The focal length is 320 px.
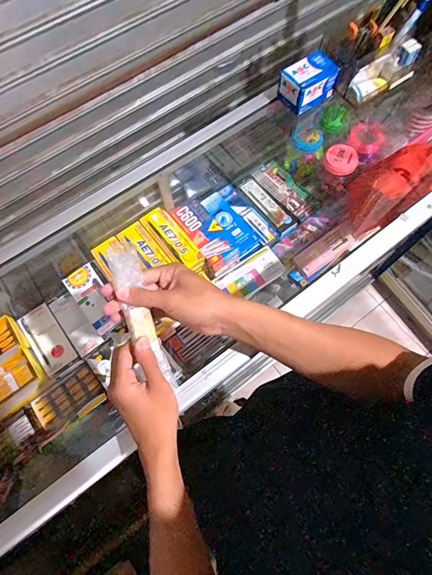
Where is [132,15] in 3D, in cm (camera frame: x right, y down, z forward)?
(-17.6, -57.5, 68.1)

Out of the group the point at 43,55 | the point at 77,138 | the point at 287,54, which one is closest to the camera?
the point at 43,55

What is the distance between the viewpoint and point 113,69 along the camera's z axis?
75.2cm

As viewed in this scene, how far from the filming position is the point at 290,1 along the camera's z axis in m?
0.877

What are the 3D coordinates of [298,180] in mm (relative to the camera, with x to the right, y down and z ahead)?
(202, -261, 785)

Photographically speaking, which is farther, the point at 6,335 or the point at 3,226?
the point at 3,226

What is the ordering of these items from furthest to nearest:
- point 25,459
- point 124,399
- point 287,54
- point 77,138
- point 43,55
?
point 287,54 > point 77,138 > point 43,55 > point 25,459 > point 124,399

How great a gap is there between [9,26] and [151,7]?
287 millimetres

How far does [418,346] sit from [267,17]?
1.369m

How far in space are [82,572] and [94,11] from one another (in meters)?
1.151

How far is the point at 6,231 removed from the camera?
2.951 feet

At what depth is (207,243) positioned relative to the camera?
0.652 meters

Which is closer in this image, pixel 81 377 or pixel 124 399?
pixel 124 399

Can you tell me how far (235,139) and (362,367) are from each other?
67.1cm

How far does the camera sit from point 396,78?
0.599 m

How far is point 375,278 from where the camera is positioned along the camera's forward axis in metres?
1.420

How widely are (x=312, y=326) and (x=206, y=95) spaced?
874 millimetres

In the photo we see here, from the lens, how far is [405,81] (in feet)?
1.980

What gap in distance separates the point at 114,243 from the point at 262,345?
0.398 meters

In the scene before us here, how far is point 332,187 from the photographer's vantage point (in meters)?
0.734

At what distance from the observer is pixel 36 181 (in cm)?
84.7

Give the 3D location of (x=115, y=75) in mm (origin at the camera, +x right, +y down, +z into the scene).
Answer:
(-239, -503, 767)

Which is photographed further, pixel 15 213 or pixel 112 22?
pixel 15 213
